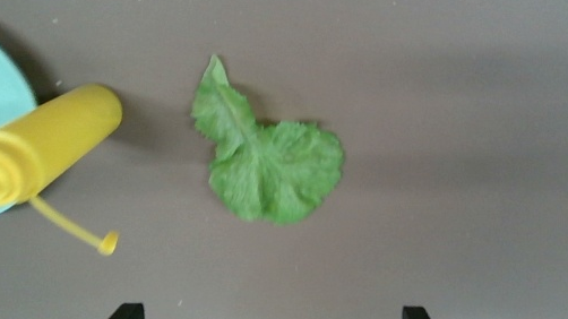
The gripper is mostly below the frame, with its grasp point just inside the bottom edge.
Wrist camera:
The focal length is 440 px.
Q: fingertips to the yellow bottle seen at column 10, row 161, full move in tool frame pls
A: 15.9 cm left, 4.7 cm up, 9.5 cm forward.
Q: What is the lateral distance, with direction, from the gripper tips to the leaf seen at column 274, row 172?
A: 1.6 cm left.
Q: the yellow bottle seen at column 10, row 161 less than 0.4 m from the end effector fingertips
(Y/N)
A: Y.
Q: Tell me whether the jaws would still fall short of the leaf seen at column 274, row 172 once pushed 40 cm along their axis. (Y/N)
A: N.
